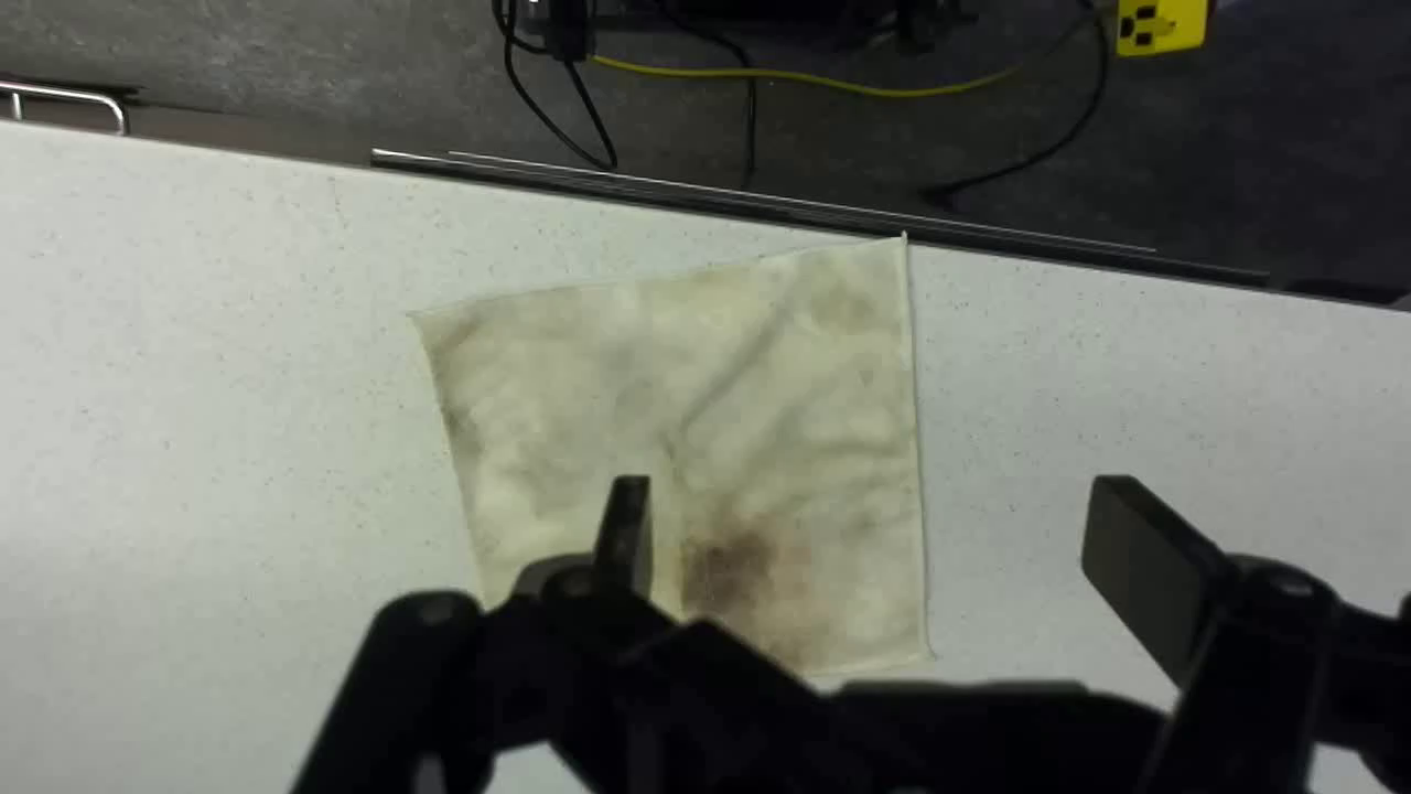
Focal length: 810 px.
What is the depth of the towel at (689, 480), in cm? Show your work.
Physical size ≈ 29.3 cm
Edges: (463, 513), (920, 448)
Apparent size = √((920 − 463)² + (513 − 448)²) = 462 px
Distance from the camera = focal length × physical size ÷ apparent size = 810 × 29.3 ÷ 462 = 51.4 cm
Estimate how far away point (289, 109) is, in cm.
131.2
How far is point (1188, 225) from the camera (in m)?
1.35
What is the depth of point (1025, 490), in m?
0.51
